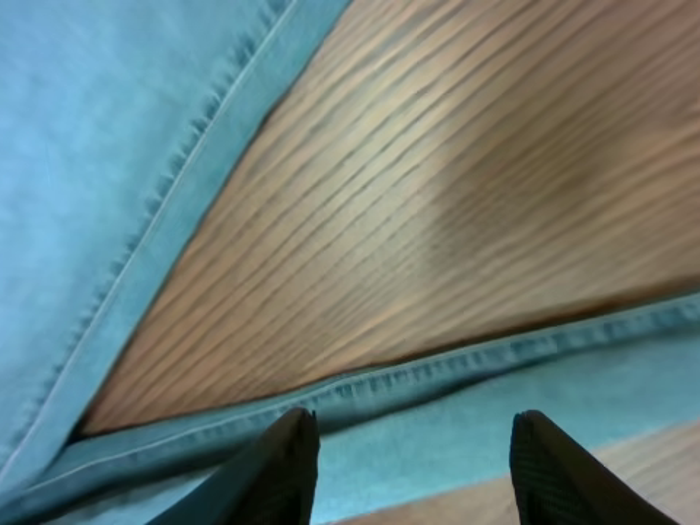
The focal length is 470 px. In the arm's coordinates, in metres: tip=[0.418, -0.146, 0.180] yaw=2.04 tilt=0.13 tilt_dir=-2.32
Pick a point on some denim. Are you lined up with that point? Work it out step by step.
Denim: pixel (632, 371)
Where the gripper would land: (429, 221)
Gap right in the image ≈ 0.125 m
Gap up in the image ≈ -0.090 m
Image right, in the arm's axes = (cos(yaw), sin(yaw)) = (cos(2.04), sin(2.04)) = (-0.452, 0.892)
Image up, in the arm's axes = (-sin(yaw), cos(yaw)) = (-0.892, -0.452)
Move = gap right * image right + gap up * image up = 0.125 * (-0.452, 0.892) + (-0.090) * (-0.892, -0.452) = (0.024, 0.152) m
New position = tip + move = (0.418, -0.146) + (0.024, 0.152) = (0.442, 0.006) m
Distance to move = sqrt(0.024^2 + 0.152^2) = 0.154 m
Lined up (within 0.02 m)? 0.154 >= 0.02, so no
